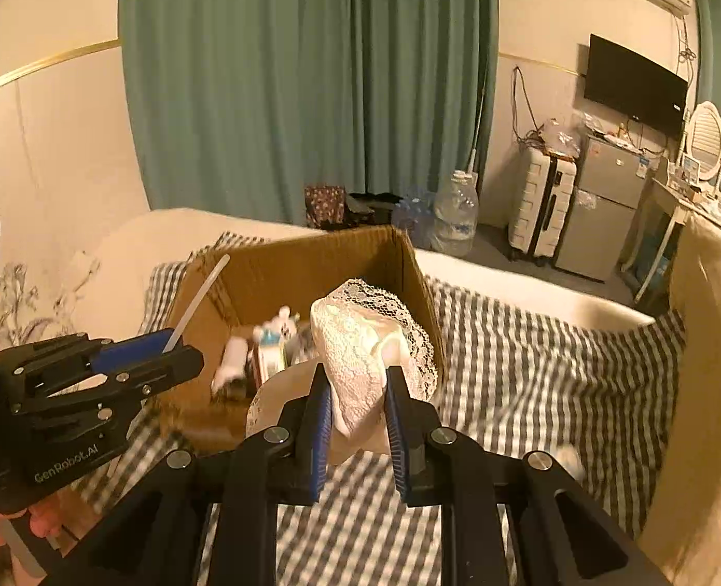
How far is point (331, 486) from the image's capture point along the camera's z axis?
11.92 inches

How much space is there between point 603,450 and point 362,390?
1.310 feet

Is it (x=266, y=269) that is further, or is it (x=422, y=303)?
(x=266, y=269)

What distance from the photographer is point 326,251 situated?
412 mm

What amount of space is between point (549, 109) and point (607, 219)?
0.73m

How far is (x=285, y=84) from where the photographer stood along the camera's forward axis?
1.20 metres

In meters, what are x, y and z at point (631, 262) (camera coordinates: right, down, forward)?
(1.762, -0.193, 1.520)

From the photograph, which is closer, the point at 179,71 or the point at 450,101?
the point at 179,71

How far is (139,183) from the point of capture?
0.73 m

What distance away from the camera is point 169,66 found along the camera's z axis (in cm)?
69.7

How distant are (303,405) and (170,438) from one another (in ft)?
1.04

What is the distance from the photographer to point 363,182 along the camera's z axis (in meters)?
2.24

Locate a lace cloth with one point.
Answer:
[370, 343]

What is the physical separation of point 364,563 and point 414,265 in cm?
32.3

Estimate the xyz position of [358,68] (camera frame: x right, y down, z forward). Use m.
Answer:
(-0.010, -1.458, 1.715)

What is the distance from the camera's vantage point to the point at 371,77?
5.749 feet

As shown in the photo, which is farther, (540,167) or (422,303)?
(540,167)

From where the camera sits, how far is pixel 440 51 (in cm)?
153.0
